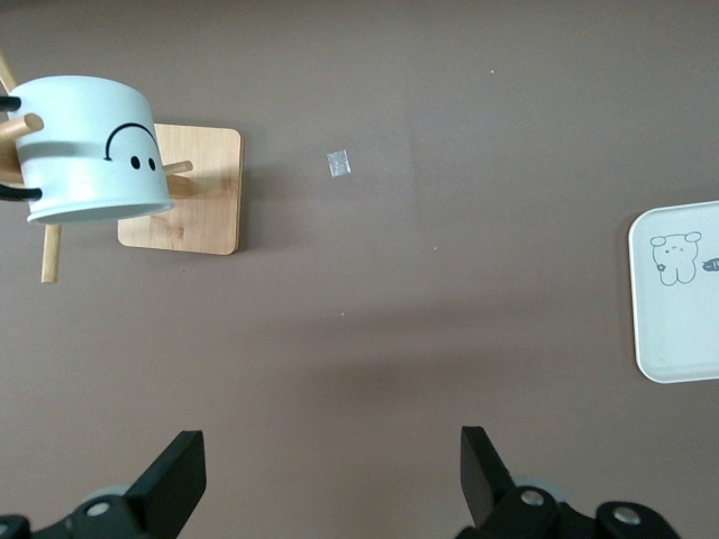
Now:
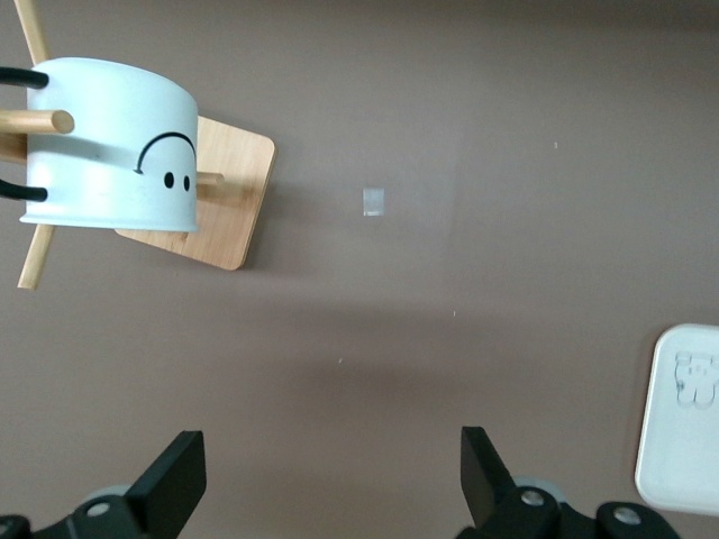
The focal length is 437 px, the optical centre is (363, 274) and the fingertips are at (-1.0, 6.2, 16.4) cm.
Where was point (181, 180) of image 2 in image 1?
[146, 161]
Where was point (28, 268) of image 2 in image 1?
[46, 265]
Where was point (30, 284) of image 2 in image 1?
[51, 278]
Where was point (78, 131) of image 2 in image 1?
[52, 135]
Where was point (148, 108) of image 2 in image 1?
[104, 106]
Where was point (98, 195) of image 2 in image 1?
[80, 184]
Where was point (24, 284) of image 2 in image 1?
[45, 279]
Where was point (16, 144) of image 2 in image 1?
[11, 162]
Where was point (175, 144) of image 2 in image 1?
[134, 132]
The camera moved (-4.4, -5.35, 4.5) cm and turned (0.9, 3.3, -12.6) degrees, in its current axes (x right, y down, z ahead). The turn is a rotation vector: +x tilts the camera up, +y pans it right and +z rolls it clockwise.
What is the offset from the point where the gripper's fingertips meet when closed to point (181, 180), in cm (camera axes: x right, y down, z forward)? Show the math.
Same point in image 1: (146, 161)
Lens distortion: small
Without the rotation = (146, 161) rotated by (-0.9, -3.3, 12.6) degrees = (145, 117)
Disparity in y = 117 - 180 = -63 px
Pixels from centre = 117 - 274 = -157 px
Depth = (focal length * move down - pixels from centre * move ahead) / disparity = (437 * (-5.35) - (-157) * 4.5) / (-63) = (-2337.95 - (-706.5)) / (-63) = -1631.45 / (-63) = 25.9 cm
Right of the camera = (x - centre x) * depth / focal length = (181 - 363) * 25.9 / 437 = -10.8 cm
Down from the camera = (y - centre y) * depth / focal length = (180 - 274) * 25.9 / 437 = -5.6 cm
Offset = (right, down, depth) - fingertips = (-10.8, -5.6, 25.9) - (-1.0, 6.2, 16.4) = (-9.8, -11.8, 9.5) cm
Between the fingers? no
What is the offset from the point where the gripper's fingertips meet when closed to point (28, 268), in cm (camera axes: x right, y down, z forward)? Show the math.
Same point in image 1: (46, 265)
Lens distortion: small
Without the rotation = (46, 265) rotated by (-0.9, -3.3, 12.6) degrees = (16, 197)
Disparity in y = 197 - 268 = -71 px
Pixels from centre = 197 - 274 = -77 px
Depth = (focal length * move down - pixels from centre * move ahead) / disparity = (437 * (-5.35) - (-77) * 4.5) / (-71) = (-2337.95 - (-346.5)) / (-71) = -1991.45 / (-71) = 28.0 cm
Right of the camera: about -21.7 cm
Down from the camera: about -0.4 cm
Offset = (right, down, depth) - fingertips = (-21.7, -0.4, 28.0) - (-1.0, 6.2, 16.4) = (-20.7, -6.6, 11.6) cm
Between the fingers? no
